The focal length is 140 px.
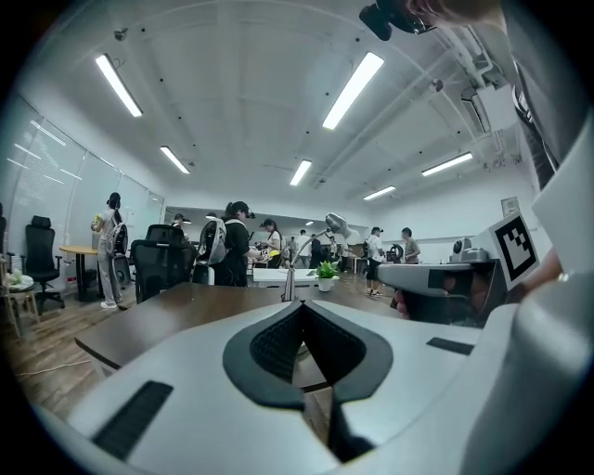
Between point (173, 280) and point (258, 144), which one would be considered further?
point (258, 144)

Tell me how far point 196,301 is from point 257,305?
1.034ft

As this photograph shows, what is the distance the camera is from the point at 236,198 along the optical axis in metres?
4.271

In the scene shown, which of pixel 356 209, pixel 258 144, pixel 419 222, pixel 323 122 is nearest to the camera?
pixel 323 122

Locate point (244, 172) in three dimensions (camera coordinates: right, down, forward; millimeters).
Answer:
(-1776, -2129, 4265)

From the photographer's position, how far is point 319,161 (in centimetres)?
365.6

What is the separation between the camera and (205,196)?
393.6cm

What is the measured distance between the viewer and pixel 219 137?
106.92 inches

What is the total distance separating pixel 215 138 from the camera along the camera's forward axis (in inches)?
107.52

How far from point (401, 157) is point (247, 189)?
457.3 cm

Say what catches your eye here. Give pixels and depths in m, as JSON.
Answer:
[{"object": "lamp", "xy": [290, 276], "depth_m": 0.402}]

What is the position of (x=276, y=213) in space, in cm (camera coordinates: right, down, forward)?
(-73.8, -74.7, 466.5)

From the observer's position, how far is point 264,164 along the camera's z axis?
13.211 feet

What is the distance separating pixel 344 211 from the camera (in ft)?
17.927

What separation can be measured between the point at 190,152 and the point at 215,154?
2.462ft

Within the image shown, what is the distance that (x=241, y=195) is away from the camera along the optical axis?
432.2cm

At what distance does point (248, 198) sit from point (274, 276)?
12.140 feet

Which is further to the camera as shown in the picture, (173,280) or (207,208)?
(207,208)
